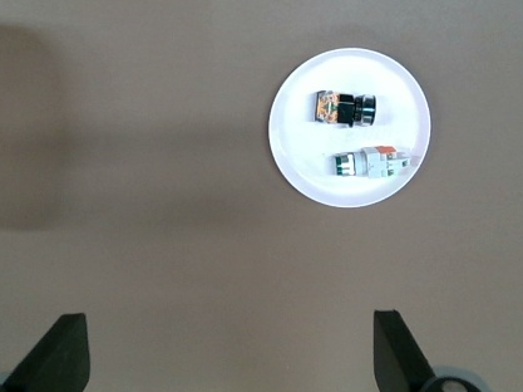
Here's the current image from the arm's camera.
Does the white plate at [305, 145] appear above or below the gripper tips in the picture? above
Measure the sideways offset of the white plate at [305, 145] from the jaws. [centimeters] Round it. 7 cm right
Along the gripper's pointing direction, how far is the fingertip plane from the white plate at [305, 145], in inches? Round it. about 17 in
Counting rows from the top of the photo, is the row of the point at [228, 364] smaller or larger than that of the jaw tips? larger
